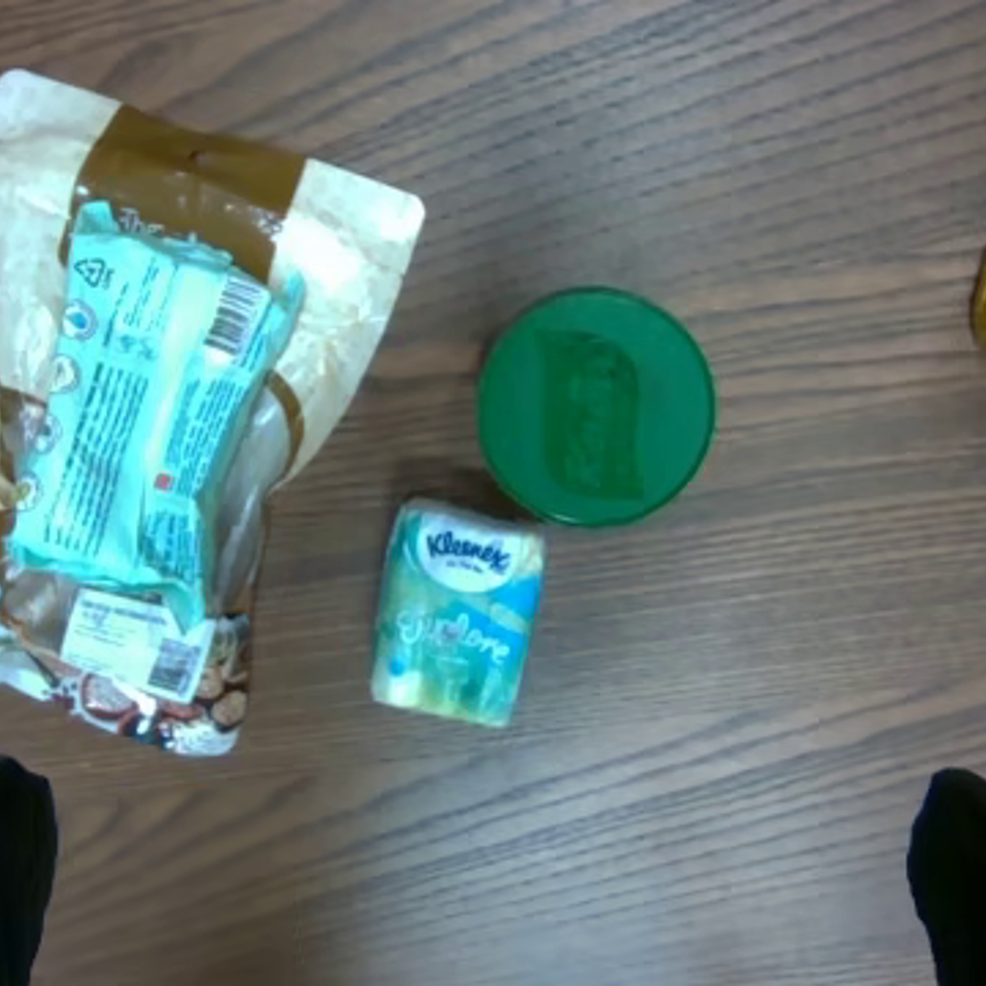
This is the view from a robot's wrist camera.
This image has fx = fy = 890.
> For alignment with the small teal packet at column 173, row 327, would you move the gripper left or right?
Left.
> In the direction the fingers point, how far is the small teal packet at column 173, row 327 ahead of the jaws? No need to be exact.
9 inches.
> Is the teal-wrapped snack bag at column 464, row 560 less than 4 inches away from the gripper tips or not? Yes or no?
No.
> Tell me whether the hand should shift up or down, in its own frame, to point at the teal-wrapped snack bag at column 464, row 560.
Down.
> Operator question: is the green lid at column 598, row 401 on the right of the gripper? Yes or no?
Yes.
